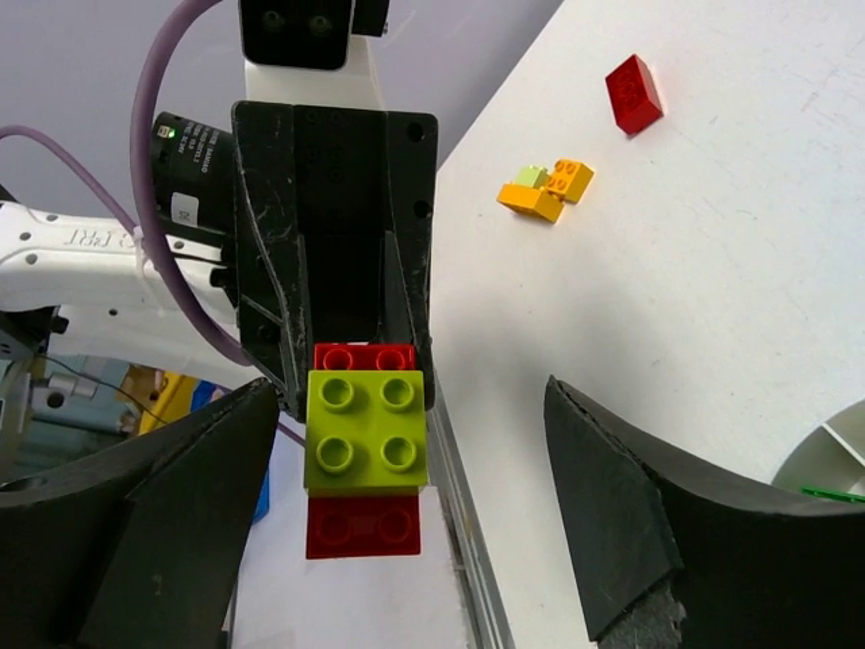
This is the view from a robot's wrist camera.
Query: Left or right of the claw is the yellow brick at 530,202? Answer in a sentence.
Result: That's right.
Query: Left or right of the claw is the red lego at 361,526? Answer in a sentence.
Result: That's left.
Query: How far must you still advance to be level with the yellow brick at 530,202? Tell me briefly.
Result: 12.7 inches in the pointing direction.
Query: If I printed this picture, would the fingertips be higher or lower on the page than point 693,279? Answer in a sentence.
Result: In the picture, the fingertips appear lower than point 693,279.
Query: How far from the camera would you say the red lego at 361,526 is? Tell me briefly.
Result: About 5.6 inches.
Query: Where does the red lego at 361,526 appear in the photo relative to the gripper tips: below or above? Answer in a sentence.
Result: In the photo, the red lego at 361,526 is below the gripper tips.
